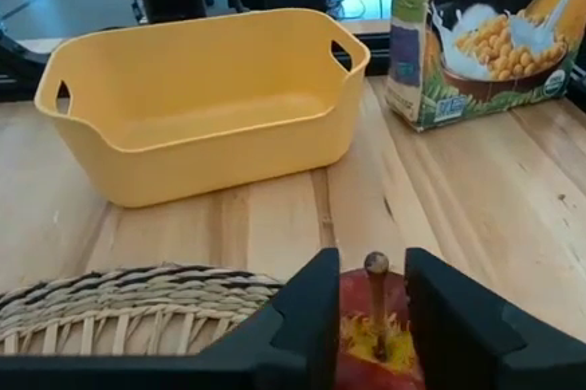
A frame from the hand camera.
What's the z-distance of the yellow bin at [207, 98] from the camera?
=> 0.371 m
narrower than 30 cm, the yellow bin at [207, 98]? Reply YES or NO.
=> YES
